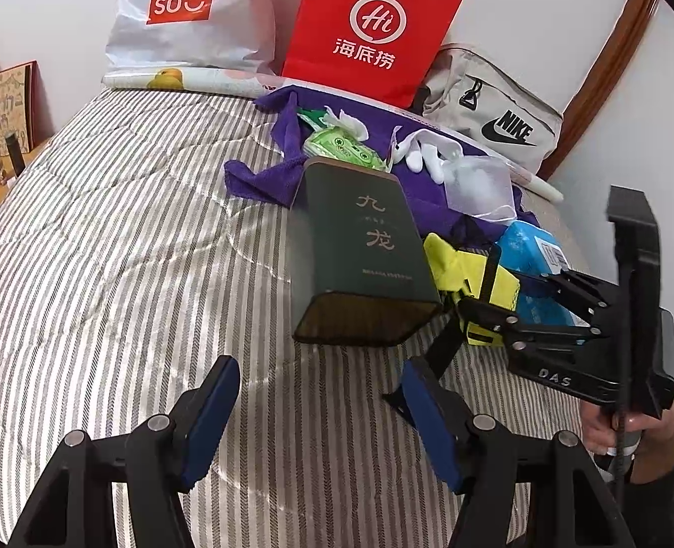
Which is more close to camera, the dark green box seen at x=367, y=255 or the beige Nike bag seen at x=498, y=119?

The dark green box.

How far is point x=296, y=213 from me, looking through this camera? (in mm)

225mm.

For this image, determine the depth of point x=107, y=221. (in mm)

194mm.

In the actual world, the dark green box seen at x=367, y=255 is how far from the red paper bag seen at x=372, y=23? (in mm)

404mm.

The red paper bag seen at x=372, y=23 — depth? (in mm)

346mm.

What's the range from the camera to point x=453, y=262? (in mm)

236mm.

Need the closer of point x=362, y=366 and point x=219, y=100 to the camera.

Point x=362, y=366.

